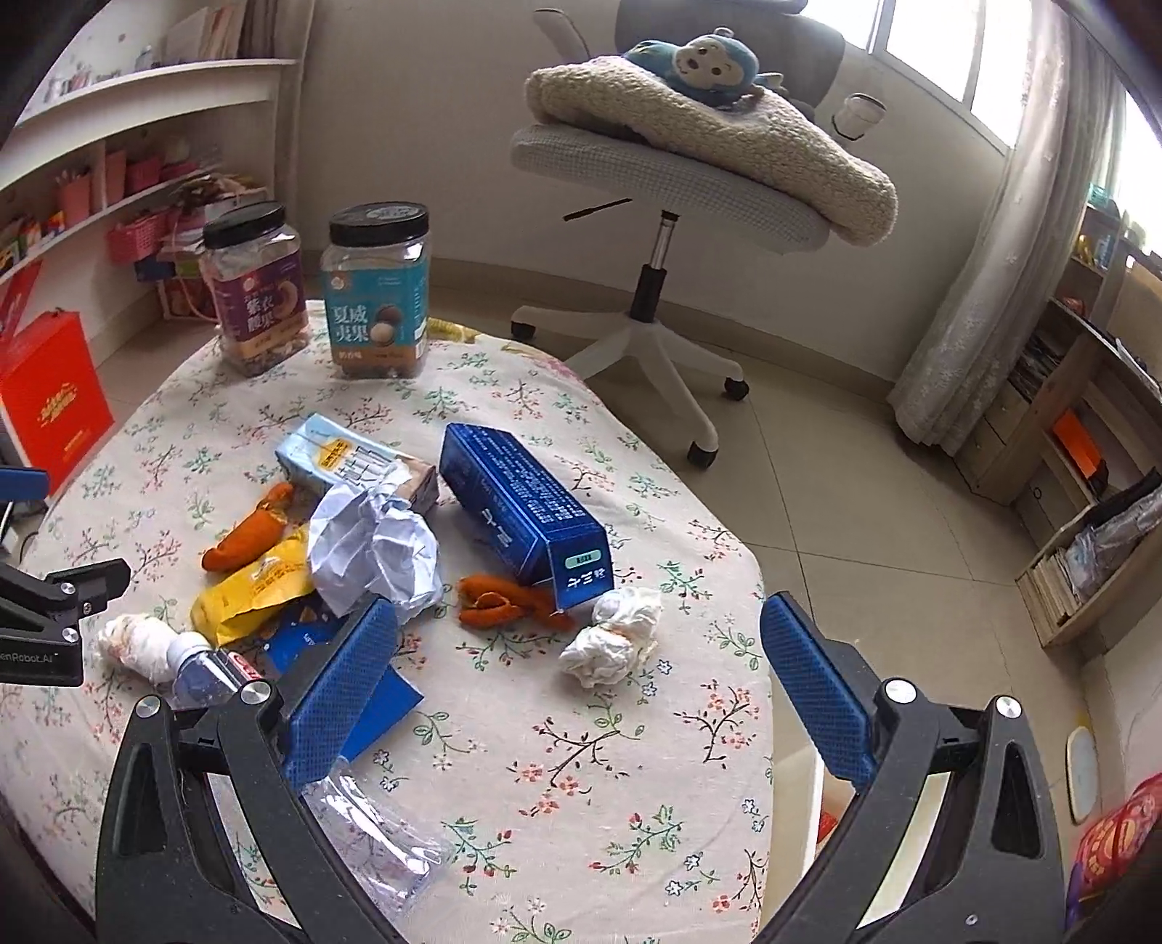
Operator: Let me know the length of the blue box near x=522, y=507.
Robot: Best guess, 143 mm.
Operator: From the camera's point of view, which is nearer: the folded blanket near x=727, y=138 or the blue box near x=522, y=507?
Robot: The closer one is the blue box.
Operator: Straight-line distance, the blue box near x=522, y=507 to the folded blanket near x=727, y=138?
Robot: ~513 mm
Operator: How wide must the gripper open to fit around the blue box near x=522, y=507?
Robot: Roughly 60 mm.
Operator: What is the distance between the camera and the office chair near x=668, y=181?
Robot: That's 477 mm.
